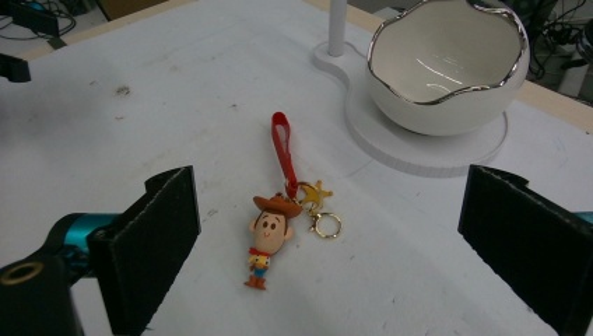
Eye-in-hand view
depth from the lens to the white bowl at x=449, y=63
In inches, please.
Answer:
Roughly 12.3 in.
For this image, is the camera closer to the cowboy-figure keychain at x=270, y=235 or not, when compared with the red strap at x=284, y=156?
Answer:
yes
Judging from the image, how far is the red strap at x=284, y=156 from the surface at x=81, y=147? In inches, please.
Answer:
Estimated: 9.0 in.
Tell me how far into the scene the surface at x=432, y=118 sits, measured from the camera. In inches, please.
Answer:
Somewhere near 9.9 in.
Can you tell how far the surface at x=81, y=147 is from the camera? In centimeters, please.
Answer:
About 33.1 cm from the camera.
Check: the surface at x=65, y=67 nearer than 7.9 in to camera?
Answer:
no
